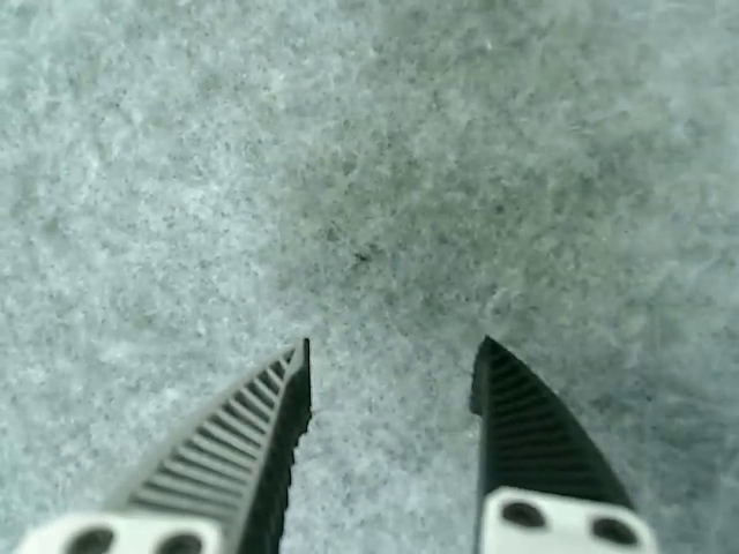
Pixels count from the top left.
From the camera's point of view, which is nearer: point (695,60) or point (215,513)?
point (215,513)

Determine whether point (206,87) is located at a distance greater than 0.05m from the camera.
yes

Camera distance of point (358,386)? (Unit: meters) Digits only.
0.132

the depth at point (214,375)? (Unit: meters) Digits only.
0.136

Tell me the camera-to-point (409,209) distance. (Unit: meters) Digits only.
0.125

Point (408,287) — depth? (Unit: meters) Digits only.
0.127

